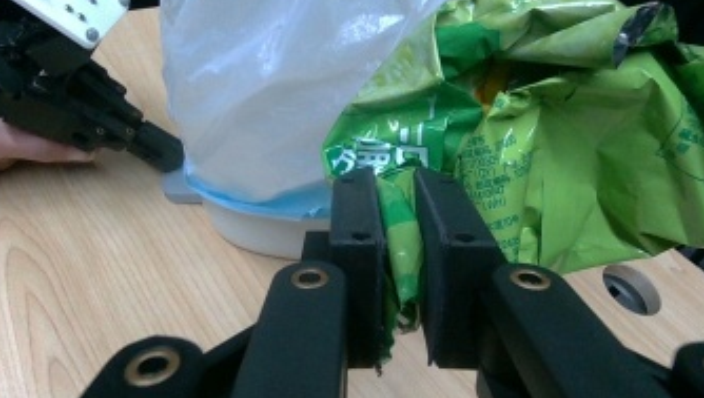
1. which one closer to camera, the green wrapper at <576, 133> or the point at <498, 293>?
The point at <498, 293> is the nearer one.
